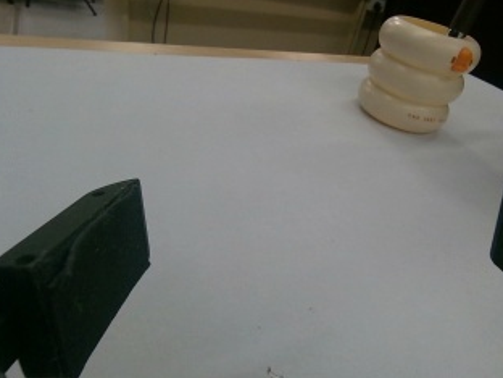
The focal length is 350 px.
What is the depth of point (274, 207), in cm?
22.7
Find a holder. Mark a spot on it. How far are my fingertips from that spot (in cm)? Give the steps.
Where the fingertips would meet: at (313, 192), depth ≈ 11.2 cm
Holder: at (415, 71), depth ≈ 34.2 cm
Forward = object depth − fingertip depth = 34.2 − 11.2 = 23.0 cm
Right of the fingertips ≈ 12.0 cm
Down from the fingertips ≈ -11.4 cm
Straight-line distance = √(forward² + right² + down²) = √(23.0² + 12.0² + (-11.4)²) = 28.3 cm
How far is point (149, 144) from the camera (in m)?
0.253
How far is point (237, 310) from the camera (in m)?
0.162
